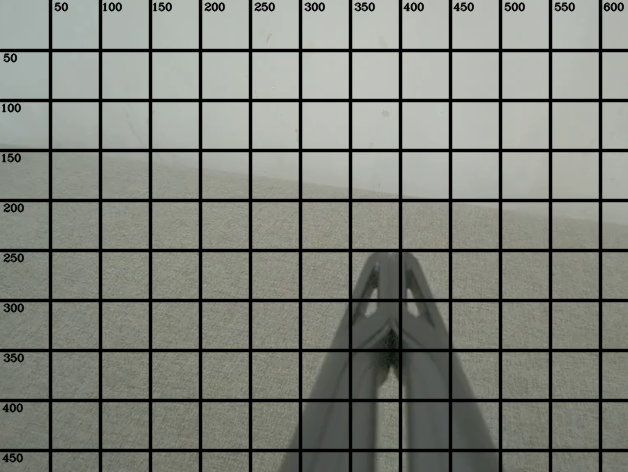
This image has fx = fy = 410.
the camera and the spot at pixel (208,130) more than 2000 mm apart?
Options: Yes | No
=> No
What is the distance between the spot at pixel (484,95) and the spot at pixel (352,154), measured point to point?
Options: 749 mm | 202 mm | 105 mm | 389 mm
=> 202 mm
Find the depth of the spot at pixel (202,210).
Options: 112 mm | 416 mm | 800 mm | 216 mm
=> 416 mm
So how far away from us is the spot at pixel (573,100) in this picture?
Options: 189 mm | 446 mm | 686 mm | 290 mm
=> 446 mm
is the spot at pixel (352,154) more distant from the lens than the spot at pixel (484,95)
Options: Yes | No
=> Yes
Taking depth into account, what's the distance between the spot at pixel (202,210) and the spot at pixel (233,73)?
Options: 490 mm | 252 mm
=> 252 mm
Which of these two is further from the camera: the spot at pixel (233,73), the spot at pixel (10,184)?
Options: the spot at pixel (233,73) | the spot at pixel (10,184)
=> the spot at pixel (233,73)
